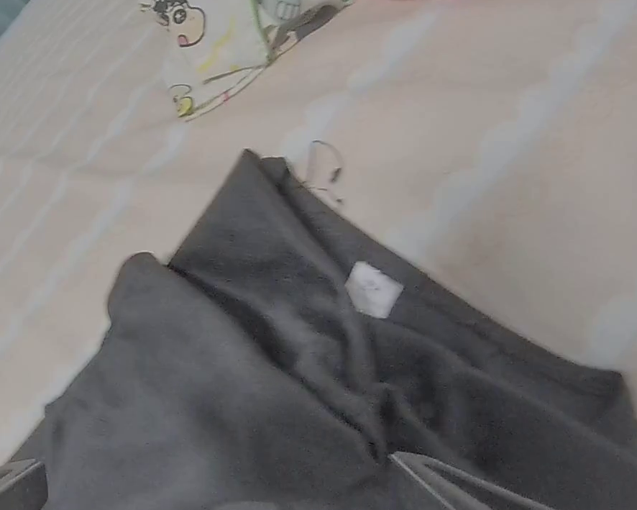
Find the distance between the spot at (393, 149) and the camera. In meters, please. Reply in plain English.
0.169 meters.
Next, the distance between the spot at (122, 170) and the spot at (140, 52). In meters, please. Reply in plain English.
Estimated: 0.135 meters.
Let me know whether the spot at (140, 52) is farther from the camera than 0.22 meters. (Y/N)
Y.
